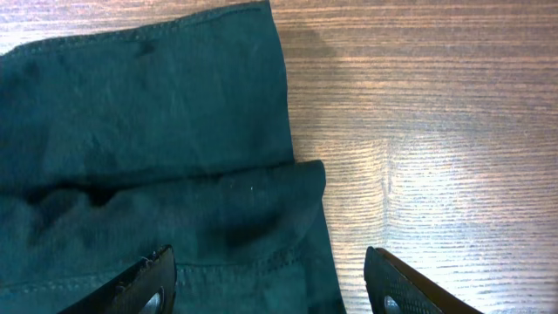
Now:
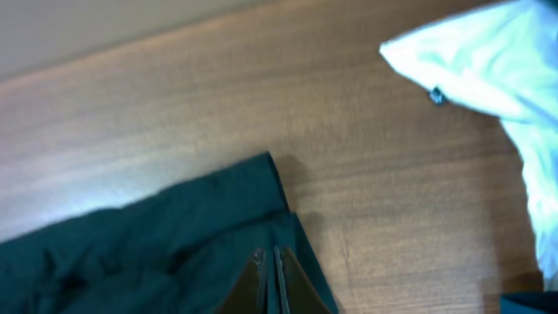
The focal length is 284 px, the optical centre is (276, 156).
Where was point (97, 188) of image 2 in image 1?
out of view
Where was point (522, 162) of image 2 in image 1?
out of view
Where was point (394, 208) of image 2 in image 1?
[478, 123]
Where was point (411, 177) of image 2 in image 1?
[518, 73]
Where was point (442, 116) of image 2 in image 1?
out of view
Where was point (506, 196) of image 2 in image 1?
out of view
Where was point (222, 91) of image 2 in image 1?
out of view
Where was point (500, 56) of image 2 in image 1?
out of view
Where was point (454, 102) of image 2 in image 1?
out of view
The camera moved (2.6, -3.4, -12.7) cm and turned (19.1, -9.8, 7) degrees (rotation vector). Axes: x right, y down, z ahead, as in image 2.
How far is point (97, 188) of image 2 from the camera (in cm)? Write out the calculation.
Same point in image 1: out of view, so can't triangulate
Depth by eye ≈ 32.3 cm
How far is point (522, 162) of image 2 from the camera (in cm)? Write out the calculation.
Same point in image 1: out of view, so can't triangulate
Depth by eye ≈ 25.1 cm
